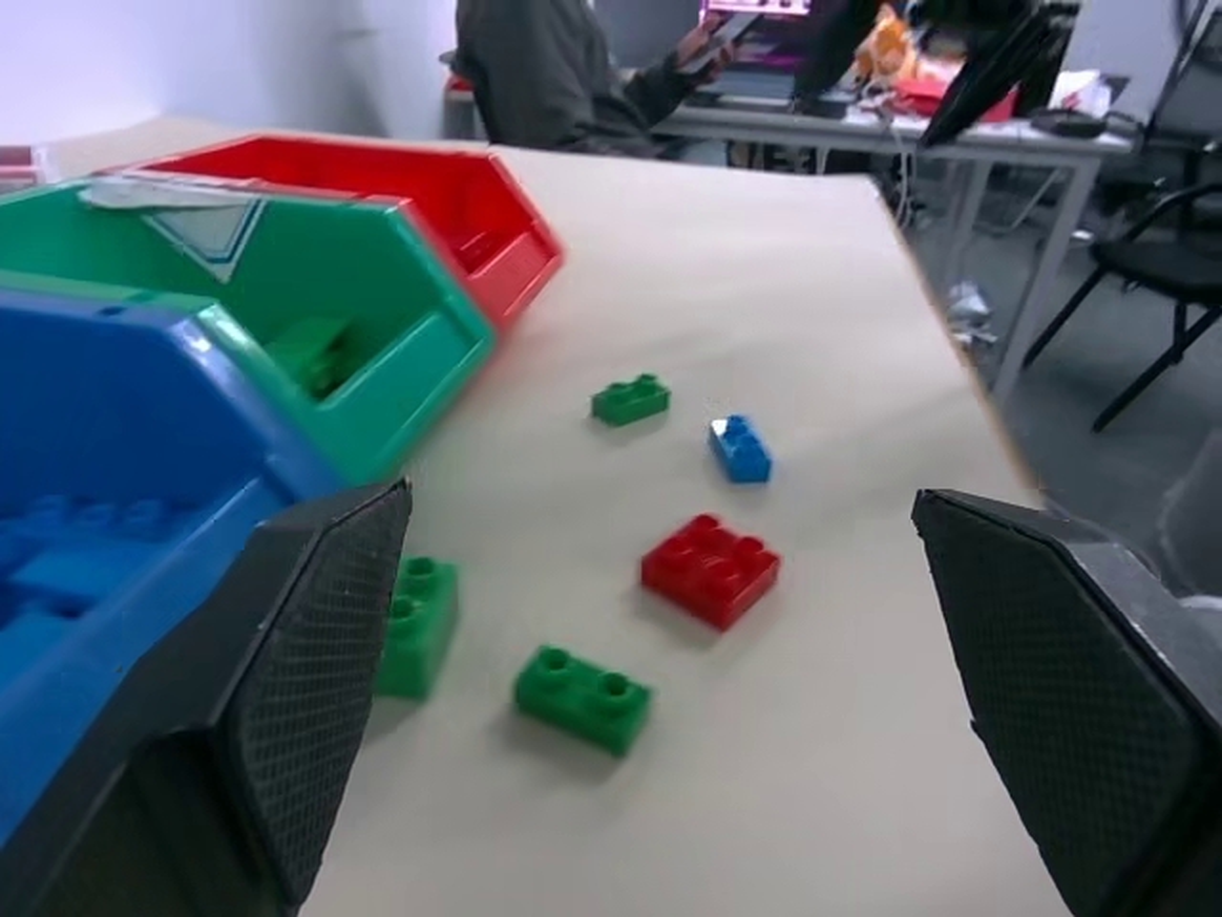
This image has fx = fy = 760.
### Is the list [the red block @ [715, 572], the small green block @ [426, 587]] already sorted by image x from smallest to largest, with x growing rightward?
no

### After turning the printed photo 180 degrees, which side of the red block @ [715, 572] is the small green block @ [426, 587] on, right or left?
right

